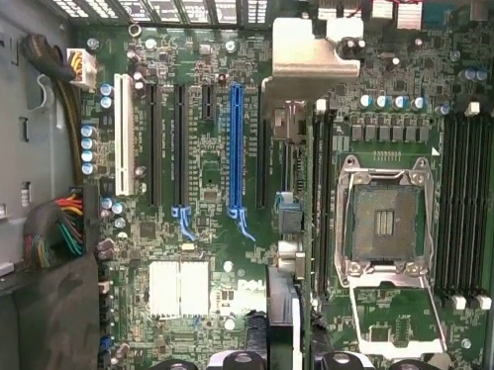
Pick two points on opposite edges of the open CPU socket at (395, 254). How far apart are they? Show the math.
Real size ≈ 7.9 cm
Edges: (333, 259), (432, 252)
Apparent size = sqrt((432 - 333)^2 + (259 - 252)^2) = 99 px
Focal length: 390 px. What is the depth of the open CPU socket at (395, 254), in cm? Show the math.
Depth = focal length * real size / apparent size = 390 * 7.9 / 99 = 31.1 cm
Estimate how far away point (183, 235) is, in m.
0.30
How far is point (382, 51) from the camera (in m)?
0.29
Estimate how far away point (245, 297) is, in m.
0.30
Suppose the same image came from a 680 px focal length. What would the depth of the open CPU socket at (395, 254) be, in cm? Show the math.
Depth = focal length * real size / apparent size = 680 * 7.9 / 99 = 54.3 cm
